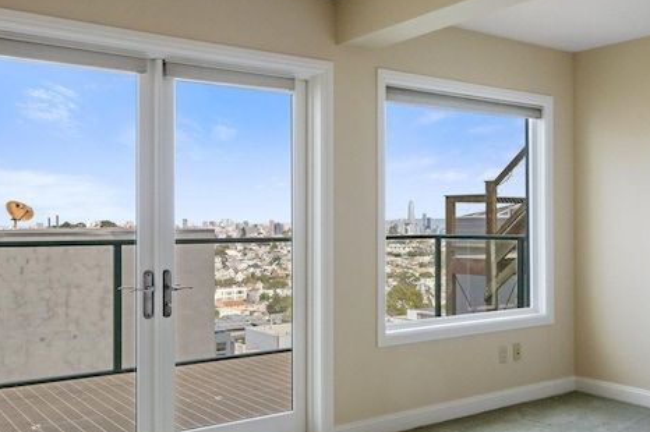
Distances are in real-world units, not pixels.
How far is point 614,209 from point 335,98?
7.77 feet

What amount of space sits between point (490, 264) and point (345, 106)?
68.9 inches

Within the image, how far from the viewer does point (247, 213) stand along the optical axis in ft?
12.6

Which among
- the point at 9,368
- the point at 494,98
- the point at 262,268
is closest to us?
the point at 9,368

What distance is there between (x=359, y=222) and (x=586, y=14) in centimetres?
195

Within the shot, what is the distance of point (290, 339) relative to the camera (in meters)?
3.99

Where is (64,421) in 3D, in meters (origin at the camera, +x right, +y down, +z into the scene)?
(-1.26, 1.00, 3.32)

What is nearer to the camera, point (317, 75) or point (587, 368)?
point (317, 75)

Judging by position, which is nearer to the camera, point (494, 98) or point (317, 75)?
point (317, 75)

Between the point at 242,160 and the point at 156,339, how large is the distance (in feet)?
3.53

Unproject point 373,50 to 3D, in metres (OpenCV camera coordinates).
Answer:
(0.29, -1.01, 4.17)

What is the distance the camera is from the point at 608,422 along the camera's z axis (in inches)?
169

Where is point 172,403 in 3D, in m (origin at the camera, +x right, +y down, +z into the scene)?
(-0.80, 0.98, 3.57)

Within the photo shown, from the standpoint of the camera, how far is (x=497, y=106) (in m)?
4.85

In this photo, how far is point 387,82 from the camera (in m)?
4.26

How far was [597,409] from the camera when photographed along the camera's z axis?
4613 mm

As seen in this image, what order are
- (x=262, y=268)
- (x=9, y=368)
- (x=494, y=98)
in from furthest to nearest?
(x=494, y=98) → (x=262, y=268) → (x=9, y=368)

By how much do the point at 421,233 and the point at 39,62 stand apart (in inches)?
100

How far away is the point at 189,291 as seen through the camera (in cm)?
366

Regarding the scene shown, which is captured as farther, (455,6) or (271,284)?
(271,284)

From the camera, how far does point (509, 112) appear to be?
16.1 feet

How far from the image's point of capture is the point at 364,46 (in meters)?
4.07

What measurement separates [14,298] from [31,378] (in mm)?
388
